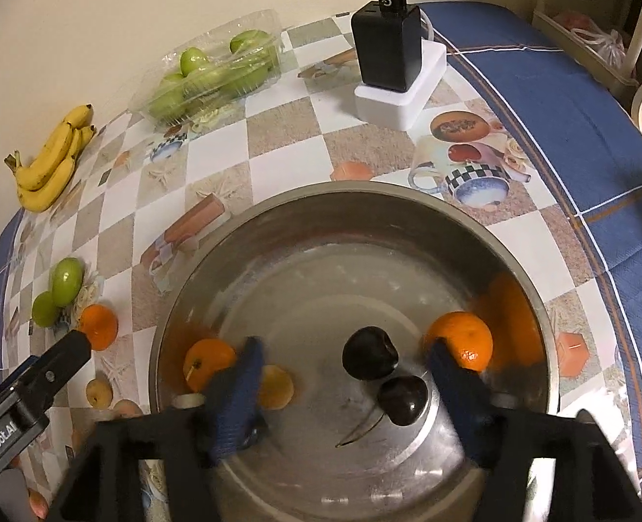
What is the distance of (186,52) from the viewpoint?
287 mm

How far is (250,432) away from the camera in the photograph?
0.494ft

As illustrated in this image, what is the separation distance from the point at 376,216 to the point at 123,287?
227 mm

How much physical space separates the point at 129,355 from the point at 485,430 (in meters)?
0.251

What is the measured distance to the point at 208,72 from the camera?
0.238m

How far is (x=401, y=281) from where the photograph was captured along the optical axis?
17.3cm

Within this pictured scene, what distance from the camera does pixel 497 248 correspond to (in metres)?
0.136

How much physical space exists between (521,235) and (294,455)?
200 mm

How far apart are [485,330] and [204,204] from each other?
223 mm

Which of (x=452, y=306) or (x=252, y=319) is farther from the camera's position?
(x=252, y=319)

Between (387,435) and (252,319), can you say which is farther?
(252,319)

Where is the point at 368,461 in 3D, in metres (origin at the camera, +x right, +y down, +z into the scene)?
(0.025, 0.114, 0.141)

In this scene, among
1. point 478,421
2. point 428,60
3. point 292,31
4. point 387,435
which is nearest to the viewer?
point 478,421

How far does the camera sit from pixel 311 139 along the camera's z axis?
233 millimetres

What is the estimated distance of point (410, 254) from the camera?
0.173 meters

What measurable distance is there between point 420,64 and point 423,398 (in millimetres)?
236

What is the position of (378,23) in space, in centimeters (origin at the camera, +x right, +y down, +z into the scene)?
(3.3, -15.2, 14.4)

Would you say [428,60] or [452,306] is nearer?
[452,306]

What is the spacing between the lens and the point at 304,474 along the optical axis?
145mm

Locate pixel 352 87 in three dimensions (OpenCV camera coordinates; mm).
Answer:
(27, -165, 249)

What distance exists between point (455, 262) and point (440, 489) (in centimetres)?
13.3

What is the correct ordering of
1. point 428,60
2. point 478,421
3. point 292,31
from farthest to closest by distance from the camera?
1. point 292,31
2. point 428,60
3. point 478,421

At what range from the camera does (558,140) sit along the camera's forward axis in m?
0.181
